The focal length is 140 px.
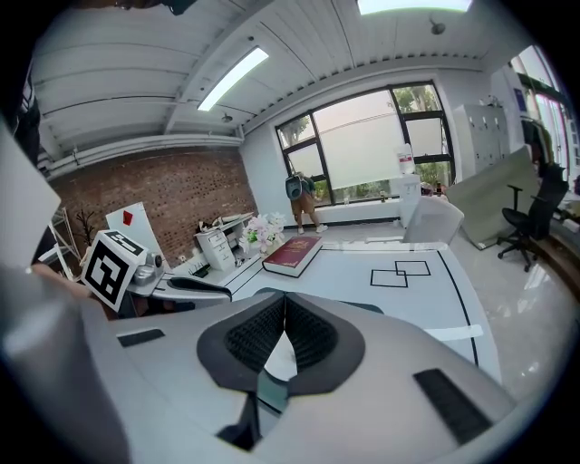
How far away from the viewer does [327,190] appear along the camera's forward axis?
9.853 ft

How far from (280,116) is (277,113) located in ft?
0.302

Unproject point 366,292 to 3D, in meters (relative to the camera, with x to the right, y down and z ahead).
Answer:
(0.201, 0.166, 0.302)

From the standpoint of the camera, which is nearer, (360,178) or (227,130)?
(360,178)

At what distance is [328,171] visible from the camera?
9.311ft

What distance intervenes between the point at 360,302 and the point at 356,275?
3.78 inches

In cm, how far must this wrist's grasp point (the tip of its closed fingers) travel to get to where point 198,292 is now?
12.8

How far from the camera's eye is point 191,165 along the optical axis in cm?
241.3

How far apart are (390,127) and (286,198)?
2.712 m

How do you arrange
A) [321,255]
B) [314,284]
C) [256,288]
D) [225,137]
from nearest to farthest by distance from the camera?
[314,284] → [256,288] → [321,255] → [225,137]

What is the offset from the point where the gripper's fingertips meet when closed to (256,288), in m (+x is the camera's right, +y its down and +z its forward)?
(-0.099, 0.158, 0.334)

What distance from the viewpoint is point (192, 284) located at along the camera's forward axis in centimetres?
17.9

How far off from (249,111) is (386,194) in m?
3.412

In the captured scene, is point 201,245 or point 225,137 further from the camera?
point 225,137

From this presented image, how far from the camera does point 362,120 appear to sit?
2074 mm

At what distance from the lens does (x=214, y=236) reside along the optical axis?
7.291 ft

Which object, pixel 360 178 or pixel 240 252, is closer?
pixel 360 178

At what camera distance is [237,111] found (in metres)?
2.318

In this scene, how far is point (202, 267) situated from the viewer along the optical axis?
2.498 meters

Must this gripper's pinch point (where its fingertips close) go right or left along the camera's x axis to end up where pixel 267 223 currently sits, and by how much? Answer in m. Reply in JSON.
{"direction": "left", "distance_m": 0.078}

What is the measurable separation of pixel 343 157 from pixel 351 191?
0.752 meters

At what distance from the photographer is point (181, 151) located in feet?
7.248

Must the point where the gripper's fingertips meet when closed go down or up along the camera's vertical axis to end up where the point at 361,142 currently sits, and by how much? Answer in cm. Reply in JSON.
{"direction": "up", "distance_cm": 173.0}

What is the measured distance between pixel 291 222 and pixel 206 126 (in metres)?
3.103

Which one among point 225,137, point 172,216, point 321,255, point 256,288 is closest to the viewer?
point 256,288

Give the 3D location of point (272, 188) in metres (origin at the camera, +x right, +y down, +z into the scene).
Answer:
(-0.402, -0.995, 3.452)

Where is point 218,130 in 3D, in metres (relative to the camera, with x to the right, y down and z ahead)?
(-1.721, -2.409, 2.788)
